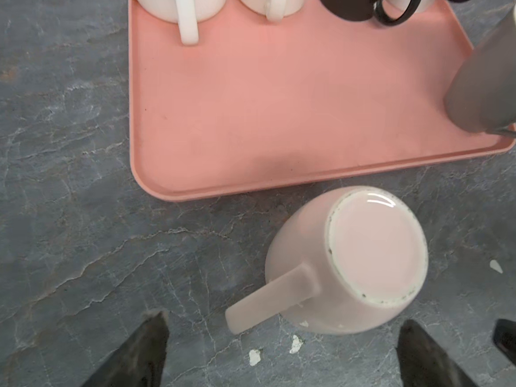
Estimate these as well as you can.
Question: Compute the lateral displacement of the mug @ 357,263 from the center of the fingertips. In centimeters, please. A rough figure will do. Number only. Positive means left.
Answer: -4

Question: Project the fingertip-to-mug @ 357,263 vector onto the approach axis: how long is it in centimeters? A rough figure will do. Number only.
Answer: 4

